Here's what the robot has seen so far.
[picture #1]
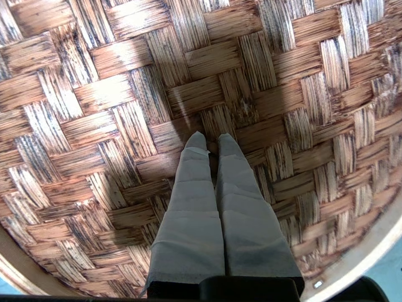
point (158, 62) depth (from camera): 6 inches
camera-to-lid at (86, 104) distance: 6 inches
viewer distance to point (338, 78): 6 inches
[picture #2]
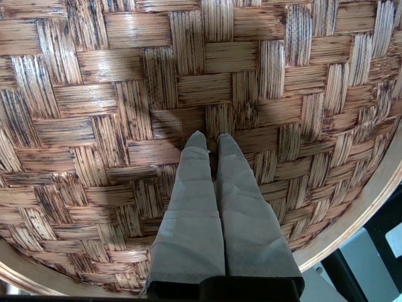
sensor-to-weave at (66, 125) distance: 6 inches
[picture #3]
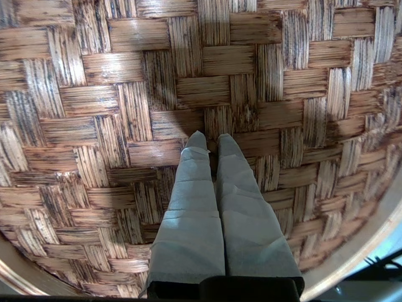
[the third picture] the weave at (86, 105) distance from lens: 6 inches
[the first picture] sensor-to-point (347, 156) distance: 7 inches
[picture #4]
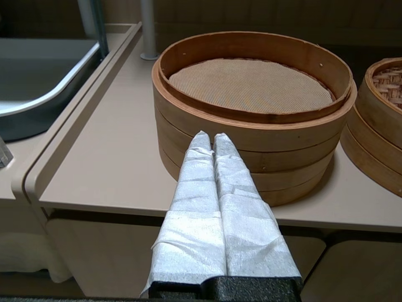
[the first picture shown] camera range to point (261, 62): 6 inches
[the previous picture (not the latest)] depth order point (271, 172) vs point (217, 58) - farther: Point (271, 172)
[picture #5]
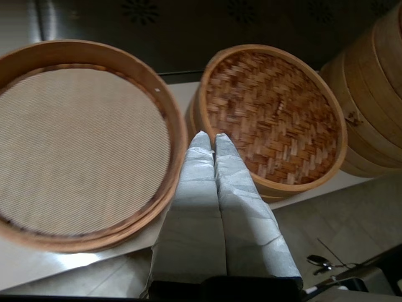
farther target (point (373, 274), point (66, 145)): Point (373, 274)
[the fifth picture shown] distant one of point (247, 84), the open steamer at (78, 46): Point (247, 84)
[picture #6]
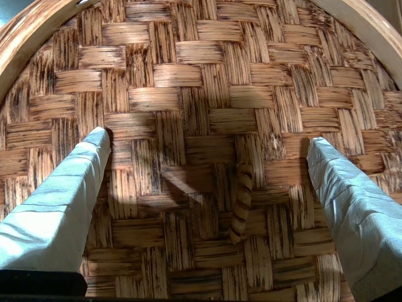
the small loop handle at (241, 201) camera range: 5 inches
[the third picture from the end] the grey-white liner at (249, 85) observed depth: 16 inches
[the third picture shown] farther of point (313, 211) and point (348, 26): Point (313, 211)
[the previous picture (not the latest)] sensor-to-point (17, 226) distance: 11 inches
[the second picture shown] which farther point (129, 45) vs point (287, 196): Point (287, 196)
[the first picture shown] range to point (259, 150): 7 inches
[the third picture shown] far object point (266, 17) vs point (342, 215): Point (342, 215)
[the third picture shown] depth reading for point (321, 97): 6 inches
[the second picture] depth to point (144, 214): 7 inches
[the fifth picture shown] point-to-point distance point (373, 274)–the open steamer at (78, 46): 24 inches
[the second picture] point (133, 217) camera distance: 7 inches
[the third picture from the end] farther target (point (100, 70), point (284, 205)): Point (100, 70)
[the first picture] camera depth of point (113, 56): 6 inches
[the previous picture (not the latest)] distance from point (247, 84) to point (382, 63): 8 inches
